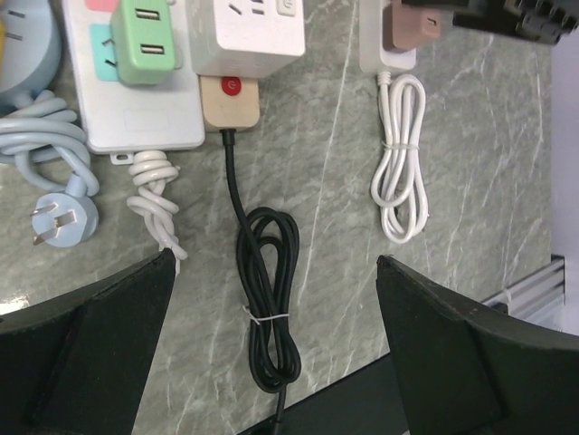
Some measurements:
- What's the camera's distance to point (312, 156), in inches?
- Roughly 13.5 inches
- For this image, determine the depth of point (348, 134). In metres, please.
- Roughly 0.361 metres
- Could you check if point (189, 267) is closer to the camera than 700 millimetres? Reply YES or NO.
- YES
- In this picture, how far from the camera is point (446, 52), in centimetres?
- Roughly 42.1 centimetres
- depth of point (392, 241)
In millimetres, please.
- Roughly 408 millimetres
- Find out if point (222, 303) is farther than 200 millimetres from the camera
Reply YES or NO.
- YES
